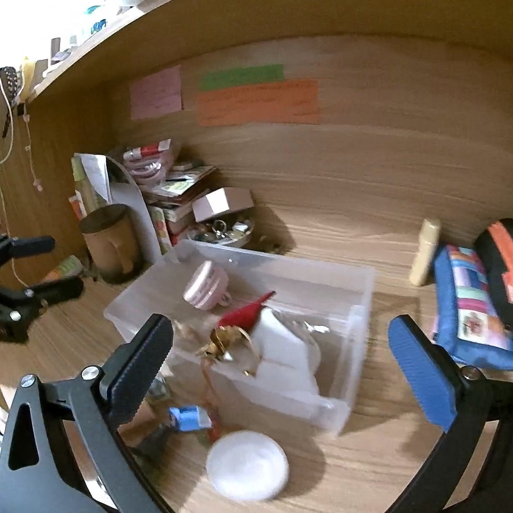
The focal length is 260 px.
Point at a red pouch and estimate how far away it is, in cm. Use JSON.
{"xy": [247, 312], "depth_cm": 24.4}
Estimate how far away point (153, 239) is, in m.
0.396
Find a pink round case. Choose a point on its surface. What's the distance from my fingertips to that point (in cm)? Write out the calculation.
Where the fingertips would meet: pixel (281, 318), depth ≈ 12.9 cm
Pink round case: pixel (205, 284), depth ≈ 29.6 cm
Forward = object depth - fingertip depth = 29.6 - 12.9 = 16.7 cm
Right of the fingertips ≈ -8.8 cm
Down from the fingertips ≈ 0.9 cm
Distance = sqrt(forward^2 + right^2 + down^2) = sqrt(16.7^2 + (-8.8)^2 + 0.9^2) = 18.9 cm
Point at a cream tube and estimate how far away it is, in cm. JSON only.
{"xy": [424, 252], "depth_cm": 31.4}
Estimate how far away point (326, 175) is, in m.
0.367
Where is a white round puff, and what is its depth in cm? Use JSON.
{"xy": [247, 464], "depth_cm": 14.7}
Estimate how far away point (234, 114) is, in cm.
36.7
